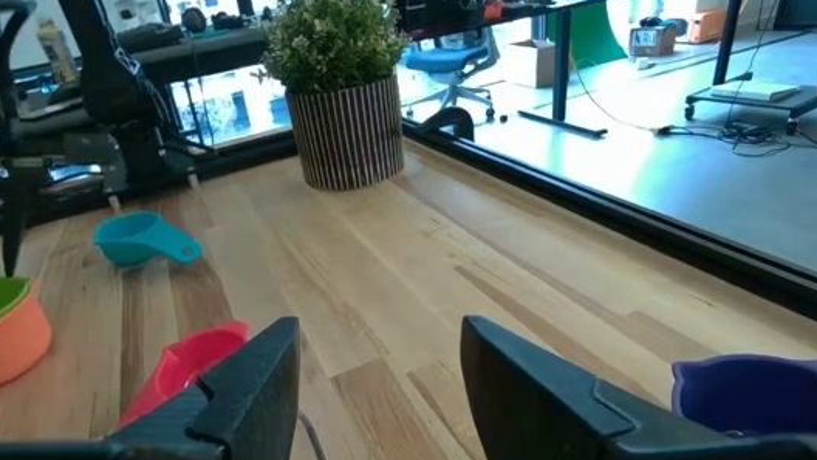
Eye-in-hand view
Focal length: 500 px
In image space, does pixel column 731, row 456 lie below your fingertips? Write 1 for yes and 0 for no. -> 1.
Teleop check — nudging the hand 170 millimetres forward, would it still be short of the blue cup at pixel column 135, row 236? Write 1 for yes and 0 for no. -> 1
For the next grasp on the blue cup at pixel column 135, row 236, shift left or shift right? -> With the gripper as reference, the blue cup at pixel column 135, row 236 sits to the left.
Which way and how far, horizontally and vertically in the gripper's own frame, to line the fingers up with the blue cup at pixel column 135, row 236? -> The in-plane displacement from the gripper axis to the blue cup at pixel column 135, row 236 amounts to 212 millimetres to the left and 103 millimetres down.
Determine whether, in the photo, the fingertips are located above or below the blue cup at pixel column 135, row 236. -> The fingertips appear below the blue cup at pixel column 135, row 236 in the photo.
